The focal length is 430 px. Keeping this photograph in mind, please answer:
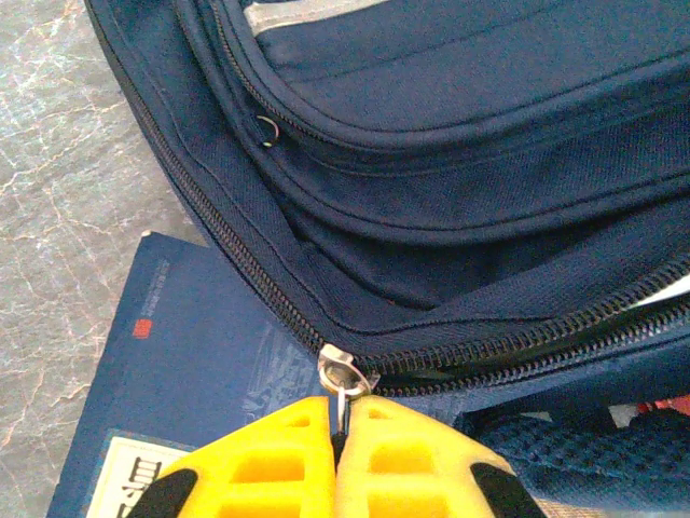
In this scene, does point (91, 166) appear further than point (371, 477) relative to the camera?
Yes

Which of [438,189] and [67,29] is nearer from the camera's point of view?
[438,189]

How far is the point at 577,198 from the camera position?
0.14m

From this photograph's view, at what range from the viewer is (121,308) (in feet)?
0.52

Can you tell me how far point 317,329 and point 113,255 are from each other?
4.82 inches

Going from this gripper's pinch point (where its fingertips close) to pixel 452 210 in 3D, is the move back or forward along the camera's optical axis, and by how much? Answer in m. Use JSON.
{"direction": "forward", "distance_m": 0.057}

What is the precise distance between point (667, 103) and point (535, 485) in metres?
0.14

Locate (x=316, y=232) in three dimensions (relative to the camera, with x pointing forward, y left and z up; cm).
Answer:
(15.8, 0.9, 1.0)

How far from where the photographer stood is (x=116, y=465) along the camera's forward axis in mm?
158

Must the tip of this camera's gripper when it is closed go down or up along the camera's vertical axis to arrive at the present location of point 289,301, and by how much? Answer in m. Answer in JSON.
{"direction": "up", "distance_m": 0.024}

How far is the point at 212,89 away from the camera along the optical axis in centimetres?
15.2

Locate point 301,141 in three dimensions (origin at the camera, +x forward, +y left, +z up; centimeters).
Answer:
(15.2, 1.4, 4.2)

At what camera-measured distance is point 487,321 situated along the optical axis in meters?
0.10

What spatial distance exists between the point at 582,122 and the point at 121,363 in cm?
18.7

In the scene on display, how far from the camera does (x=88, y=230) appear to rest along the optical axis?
0.610 feet

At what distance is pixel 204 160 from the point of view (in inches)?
5.35

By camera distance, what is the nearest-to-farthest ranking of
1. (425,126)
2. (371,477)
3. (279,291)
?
(371,477)
(279,291)
(425,126)

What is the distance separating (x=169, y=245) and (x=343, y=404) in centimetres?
11.1

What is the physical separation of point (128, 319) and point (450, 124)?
13.7cm

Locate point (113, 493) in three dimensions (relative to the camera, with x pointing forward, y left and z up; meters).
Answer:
(0.157, 0.085, -0.087)

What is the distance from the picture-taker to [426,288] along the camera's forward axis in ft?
0.51

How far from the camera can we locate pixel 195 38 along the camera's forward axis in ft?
0.50

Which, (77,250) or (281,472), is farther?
(77,250)

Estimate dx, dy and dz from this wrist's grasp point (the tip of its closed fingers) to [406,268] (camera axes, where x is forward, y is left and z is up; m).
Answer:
(0.062, -0.023, 0.032)

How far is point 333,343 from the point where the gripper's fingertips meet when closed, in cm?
1.9

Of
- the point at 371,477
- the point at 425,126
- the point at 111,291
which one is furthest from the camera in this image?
the point at 111,291

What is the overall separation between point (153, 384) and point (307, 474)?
4.76 inches
